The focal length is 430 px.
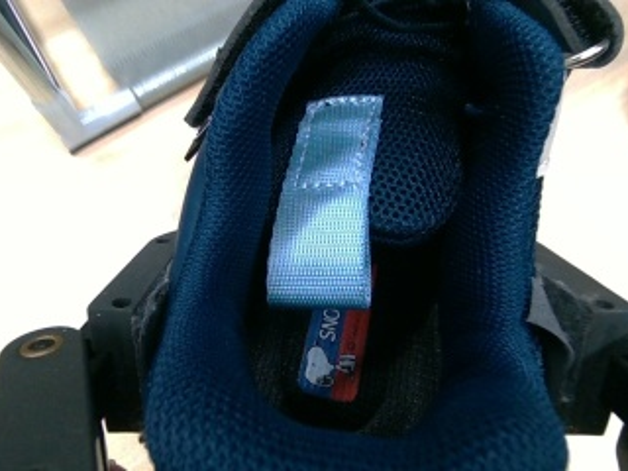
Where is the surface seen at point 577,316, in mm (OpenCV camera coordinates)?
(44, 14, 71)

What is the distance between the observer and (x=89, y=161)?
0.597 ft

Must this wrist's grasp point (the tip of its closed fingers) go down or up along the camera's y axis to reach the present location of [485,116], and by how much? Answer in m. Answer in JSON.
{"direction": "up", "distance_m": 0.027}

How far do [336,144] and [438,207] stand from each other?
0.02 metres

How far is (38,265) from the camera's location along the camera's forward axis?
6.48 inches

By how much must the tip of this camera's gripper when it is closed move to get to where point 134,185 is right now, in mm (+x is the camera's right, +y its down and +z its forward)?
(-83, -29, 64)

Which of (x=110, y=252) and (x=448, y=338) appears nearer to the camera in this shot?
(x=448, y=338)

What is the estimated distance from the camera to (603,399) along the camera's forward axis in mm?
72

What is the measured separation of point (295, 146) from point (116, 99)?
5.51 inches

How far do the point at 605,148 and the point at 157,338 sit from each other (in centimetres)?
19.2

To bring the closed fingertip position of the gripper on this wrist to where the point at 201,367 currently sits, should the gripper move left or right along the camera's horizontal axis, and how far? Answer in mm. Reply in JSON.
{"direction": "left", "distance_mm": 22}

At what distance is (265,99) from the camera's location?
68 millimetres

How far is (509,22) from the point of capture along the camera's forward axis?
2.54 inches

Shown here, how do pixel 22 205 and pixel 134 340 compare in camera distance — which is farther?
pixel 22 205

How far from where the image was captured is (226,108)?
6.7 cm

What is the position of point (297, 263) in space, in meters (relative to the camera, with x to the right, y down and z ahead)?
(-0.003, 0.005, 0.069)

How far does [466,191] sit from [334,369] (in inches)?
1.47

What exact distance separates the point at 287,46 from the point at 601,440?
14.5cm

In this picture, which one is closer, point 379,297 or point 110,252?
point 379,297

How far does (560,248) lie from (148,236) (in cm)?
16.1

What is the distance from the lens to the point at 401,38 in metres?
0.08

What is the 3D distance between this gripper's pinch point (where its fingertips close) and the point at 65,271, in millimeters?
116

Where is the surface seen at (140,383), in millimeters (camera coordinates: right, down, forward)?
(-29, 24, 69)

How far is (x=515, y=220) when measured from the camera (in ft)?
0.22

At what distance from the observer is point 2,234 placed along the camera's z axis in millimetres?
170
